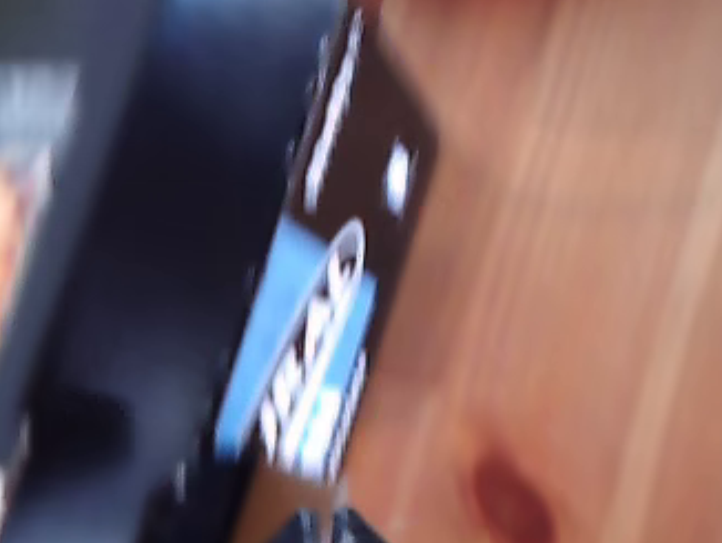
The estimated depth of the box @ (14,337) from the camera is 17.3 centimetres.
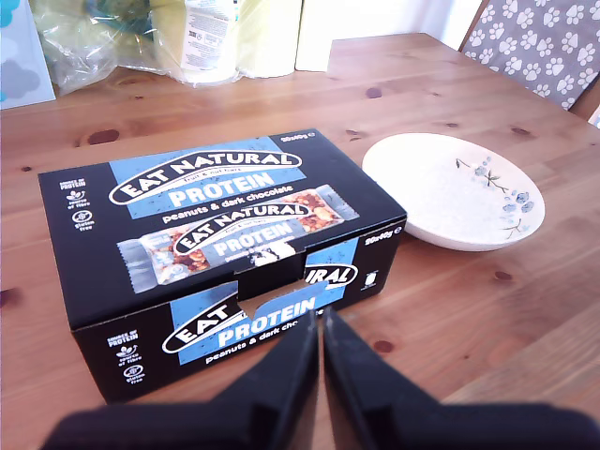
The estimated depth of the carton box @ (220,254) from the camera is 26.3 centimetres.
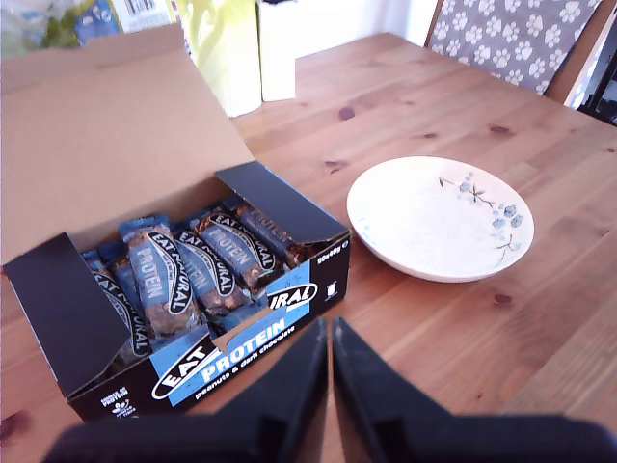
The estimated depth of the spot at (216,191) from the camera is 43.0 centimetres.
